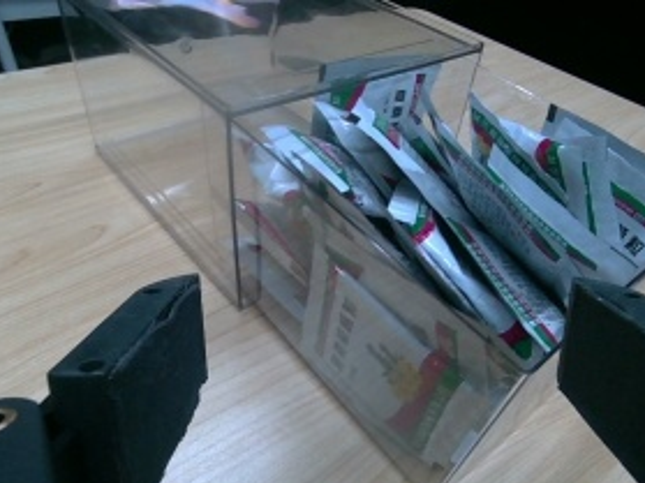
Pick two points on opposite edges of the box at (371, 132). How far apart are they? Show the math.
Real span ≈ 18.6 cm
Edge pixels: (218, 284), (468, 37)
Span in pixels = √((468 - 218)² + (284 - 37)²) = 351 px
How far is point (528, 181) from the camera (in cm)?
18.1
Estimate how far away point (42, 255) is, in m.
0.275
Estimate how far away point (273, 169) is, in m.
0.190
